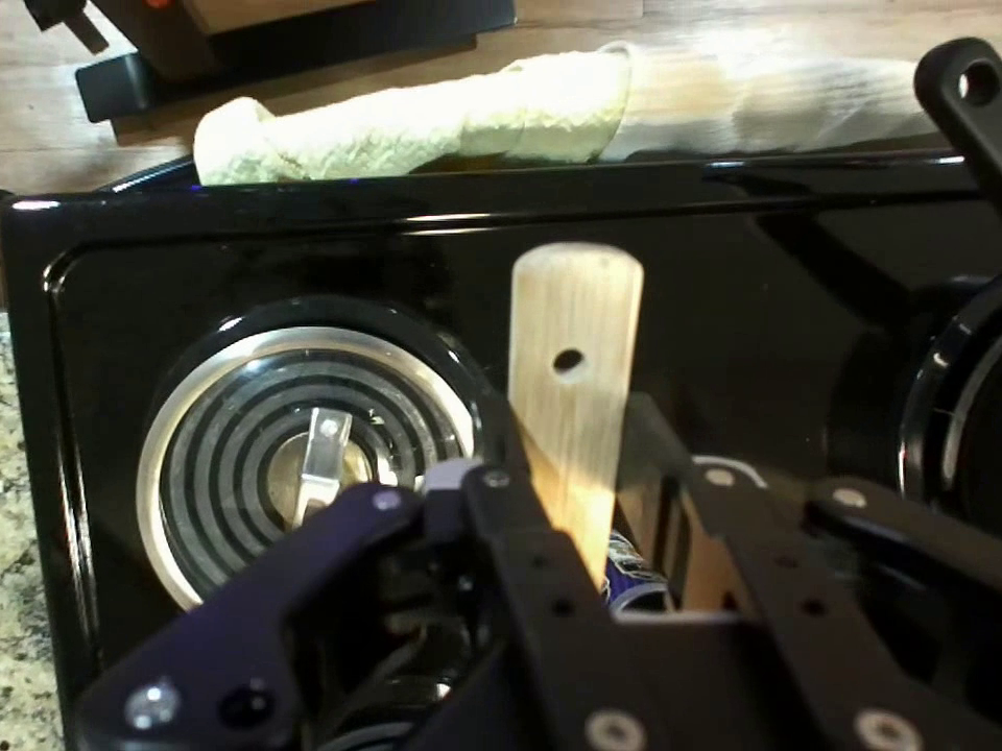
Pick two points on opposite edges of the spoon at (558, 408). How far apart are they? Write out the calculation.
True span ≈ 2.5 cm
Opposite edges: (509, 402), (623, 417)
Span in the image = sqrt((623 - 509)^2 + (417 - 402)^2) = 115 px
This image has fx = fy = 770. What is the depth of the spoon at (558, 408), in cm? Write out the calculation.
Distance = focal length * true span / span in the image = 770 * 2.5 / 115 = 16.7 cm
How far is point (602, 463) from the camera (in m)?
0.170
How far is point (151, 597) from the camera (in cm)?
39.4
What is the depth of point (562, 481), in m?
0.171
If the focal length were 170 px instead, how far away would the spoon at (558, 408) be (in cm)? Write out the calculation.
Distance = focal length * true span / span in the image = 170 * 2.5 / 115 = 3.7 cm
